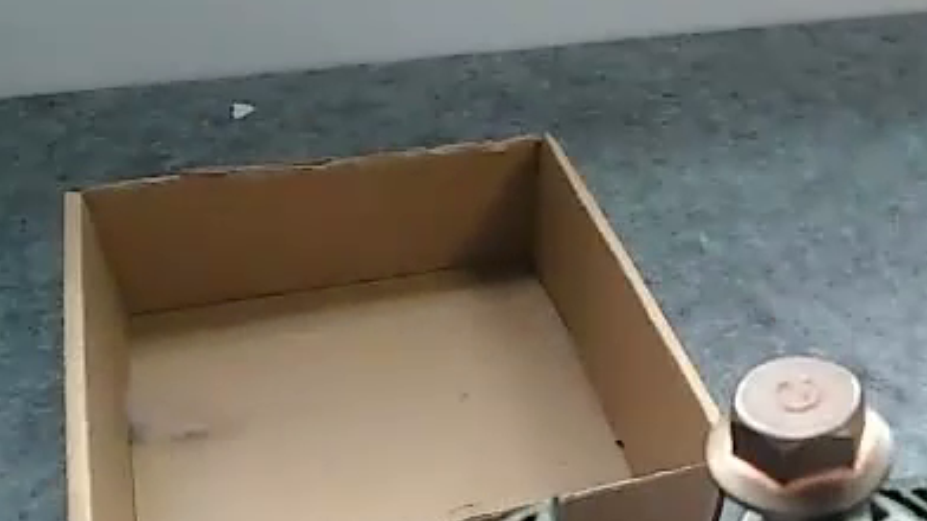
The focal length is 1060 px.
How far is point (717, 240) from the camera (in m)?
0.39
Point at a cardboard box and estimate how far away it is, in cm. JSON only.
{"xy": [336, 363], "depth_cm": 33.1}
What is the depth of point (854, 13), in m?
0.58
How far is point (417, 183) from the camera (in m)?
0.35
